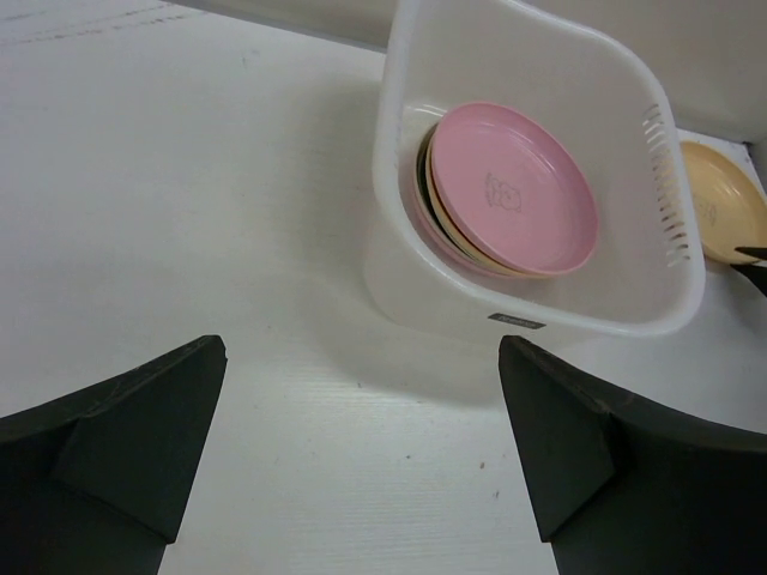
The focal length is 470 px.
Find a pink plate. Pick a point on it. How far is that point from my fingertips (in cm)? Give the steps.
Where the fingertips would meet: at (368, 345), depth ≈ 14.9 cm
Pink plate: at (515, 192), depth ≈ 48.9 cm
Forward = object depth − fingertip depth = 48.9 − 14.9 = 34.0 cm
Right of the fingertips ≈ 14.1 cm
Down from the fingertips ≈ -12.3 cm
Total distance = √(forward² + right² + down²) = √(34.0² + 14.1² + (-12.3)²) = 38.8 cm
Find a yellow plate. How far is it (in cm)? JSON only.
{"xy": [731, 209], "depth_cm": 67.9}
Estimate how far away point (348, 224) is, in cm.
46.6
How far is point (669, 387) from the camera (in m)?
0.51
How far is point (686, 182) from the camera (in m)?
0.42
